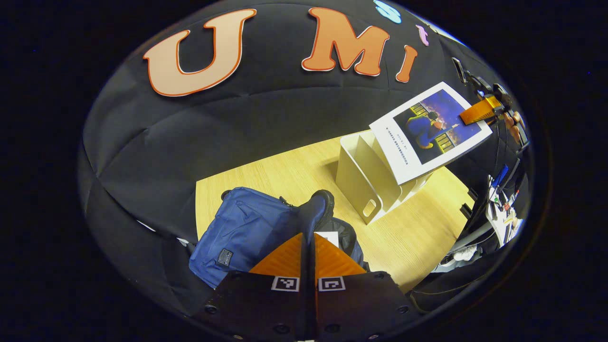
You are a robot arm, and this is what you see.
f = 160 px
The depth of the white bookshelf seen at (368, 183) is 34.7 cm.
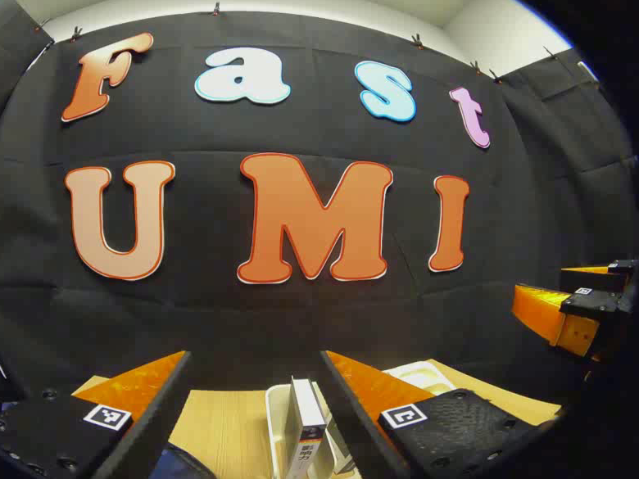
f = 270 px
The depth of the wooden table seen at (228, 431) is 42.3 cm.
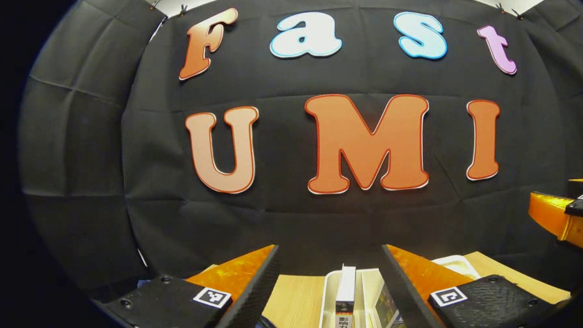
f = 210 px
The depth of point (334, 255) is 65.1 cm.
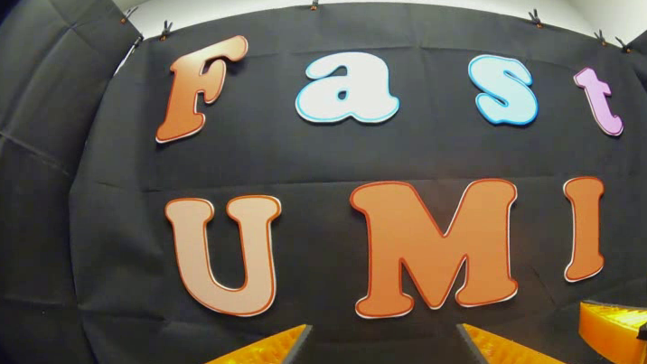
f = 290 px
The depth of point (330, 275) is 55.8 cm.
